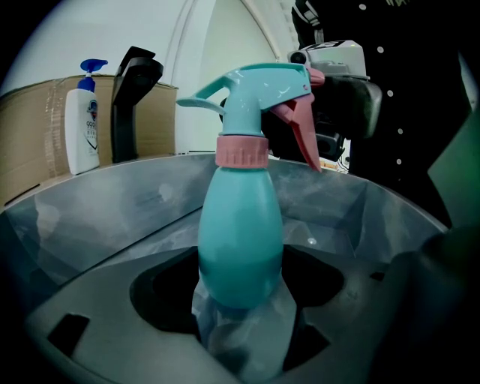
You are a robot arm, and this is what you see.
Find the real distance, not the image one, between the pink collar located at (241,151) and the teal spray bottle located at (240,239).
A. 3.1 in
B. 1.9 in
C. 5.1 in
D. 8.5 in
B
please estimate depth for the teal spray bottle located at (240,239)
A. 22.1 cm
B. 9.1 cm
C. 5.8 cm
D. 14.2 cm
C
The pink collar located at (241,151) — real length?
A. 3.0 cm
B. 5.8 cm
A
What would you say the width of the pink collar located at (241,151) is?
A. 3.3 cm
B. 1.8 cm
B
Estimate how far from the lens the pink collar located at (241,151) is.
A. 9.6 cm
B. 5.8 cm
B
